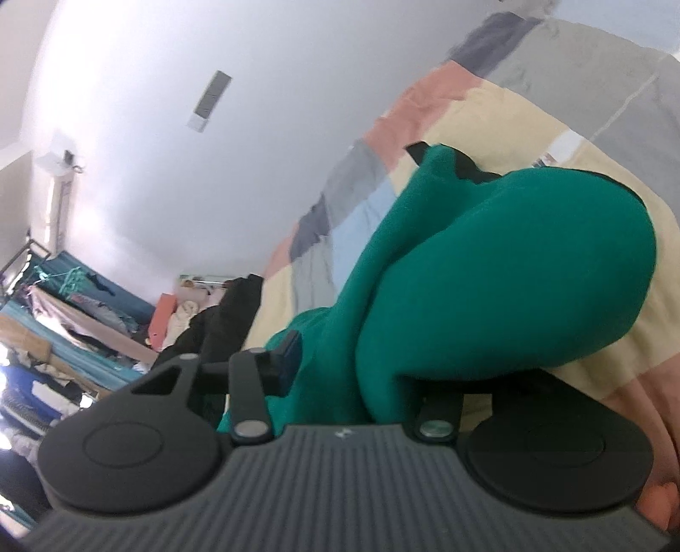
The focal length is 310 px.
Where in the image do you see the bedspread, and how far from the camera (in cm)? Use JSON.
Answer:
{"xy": [553, 123], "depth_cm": 22.7}

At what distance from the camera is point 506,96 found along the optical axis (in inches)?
11.85

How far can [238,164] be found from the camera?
5.027ft

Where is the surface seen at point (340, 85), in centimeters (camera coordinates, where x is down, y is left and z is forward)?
(-85.0, 1.9, 133.6)

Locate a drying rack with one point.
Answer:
(72, 282)

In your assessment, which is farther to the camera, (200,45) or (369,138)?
(200,45)

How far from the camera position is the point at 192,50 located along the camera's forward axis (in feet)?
3.729

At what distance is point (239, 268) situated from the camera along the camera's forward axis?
194.4 cm

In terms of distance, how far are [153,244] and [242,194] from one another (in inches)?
29.16

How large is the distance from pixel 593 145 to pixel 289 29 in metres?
1.452

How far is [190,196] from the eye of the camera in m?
1.610

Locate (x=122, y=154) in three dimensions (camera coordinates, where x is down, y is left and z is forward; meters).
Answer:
(-0.620, 1.266, 1.389)

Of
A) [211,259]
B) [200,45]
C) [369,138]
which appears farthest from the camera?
[211,259]

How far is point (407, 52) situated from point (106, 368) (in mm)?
2204

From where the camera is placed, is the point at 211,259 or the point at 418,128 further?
the point at 211,259

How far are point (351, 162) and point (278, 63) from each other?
1.063 m

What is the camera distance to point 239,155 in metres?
1.507

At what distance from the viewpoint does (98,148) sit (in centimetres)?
133.1

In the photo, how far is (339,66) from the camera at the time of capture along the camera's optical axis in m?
1.278
